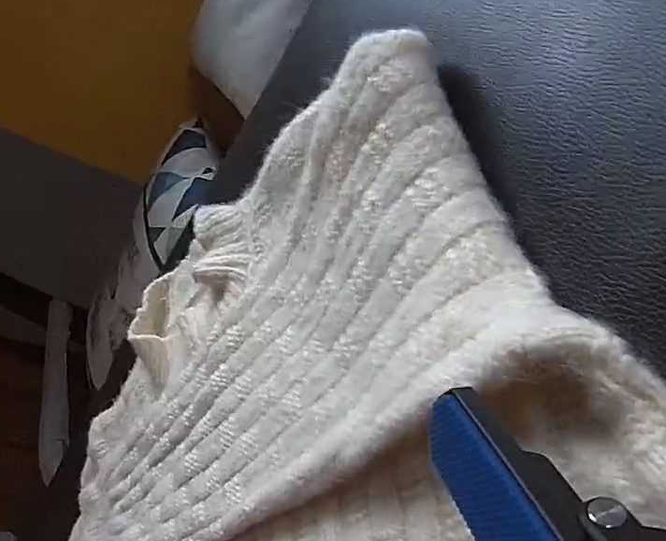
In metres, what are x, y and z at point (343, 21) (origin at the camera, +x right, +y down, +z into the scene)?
(0.011, -0.142, 0.309)

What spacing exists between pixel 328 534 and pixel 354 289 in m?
0.098

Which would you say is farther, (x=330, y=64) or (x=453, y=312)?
(x=330, y=64)

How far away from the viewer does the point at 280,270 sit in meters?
0.290

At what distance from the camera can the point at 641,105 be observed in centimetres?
14.9

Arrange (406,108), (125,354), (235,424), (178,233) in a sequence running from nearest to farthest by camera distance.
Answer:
(406,108)
(235,424)
(125,354)
(178,233)

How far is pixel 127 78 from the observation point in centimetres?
86.1

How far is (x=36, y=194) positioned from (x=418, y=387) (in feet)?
3.349

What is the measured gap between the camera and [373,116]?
225 mm

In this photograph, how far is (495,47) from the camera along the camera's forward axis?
0.205 meters

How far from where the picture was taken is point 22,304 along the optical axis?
1242 mm

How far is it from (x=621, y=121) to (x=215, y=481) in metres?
0.253

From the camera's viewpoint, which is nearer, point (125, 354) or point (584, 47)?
point (584, 47)

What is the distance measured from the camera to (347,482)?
0.206 m

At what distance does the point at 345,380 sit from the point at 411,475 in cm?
5.2

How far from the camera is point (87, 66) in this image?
0.838m

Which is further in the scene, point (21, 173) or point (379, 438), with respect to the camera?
point (21, 173)

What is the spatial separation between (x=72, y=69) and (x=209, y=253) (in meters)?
0.681

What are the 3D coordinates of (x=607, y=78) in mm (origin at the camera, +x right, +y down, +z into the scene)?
(91, -57, 161)

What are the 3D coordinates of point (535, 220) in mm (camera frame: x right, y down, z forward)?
(67, -15, 179)

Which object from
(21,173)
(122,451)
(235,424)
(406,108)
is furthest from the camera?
(21,173)

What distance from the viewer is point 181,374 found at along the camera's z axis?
1.181ft

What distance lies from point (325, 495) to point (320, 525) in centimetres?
1.2
